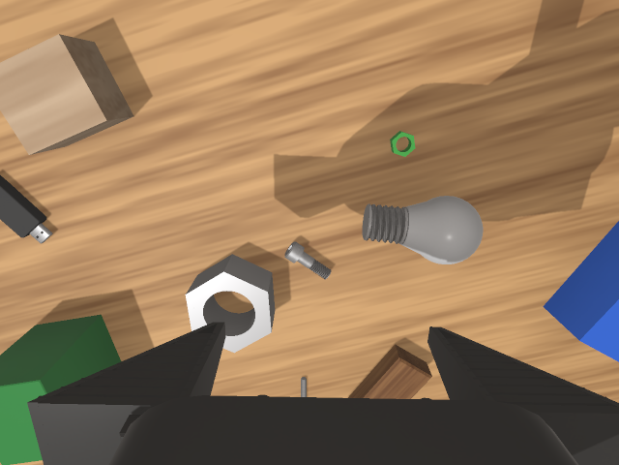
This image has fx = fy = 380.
Depth-wise, the nut seen at [239, 281] or the block seen at [395, 377]: which comes first?
(a) the nut
(b) the block
Answer: a
Is point [32, 242] less than 40 cm away from where the picture was taken?
(a) No
(b) Yes
Answer: b
What distance separates the plug seen at [21, 213] from the camera?
(a) 18 cm
(b) 28 cm
Answer: a
what depth is point [400, 281] at
(a) 38 cm
(b) 138 cm
(c) 20 cm
(d) 72 cm
Answer: c
I want to know how far the bolt seen at [306, 260] is from the camera.
(a) 9 cm
(b) 4 cm
(c) 19 cm
Answer: c
Checking: how far is the bolt seen at [306, 260] from the bulb seen at [427, 228]?
(a) 10 cm
(b) 17 cm
(c) 6 cm
(d) 4 cm
Answer: c
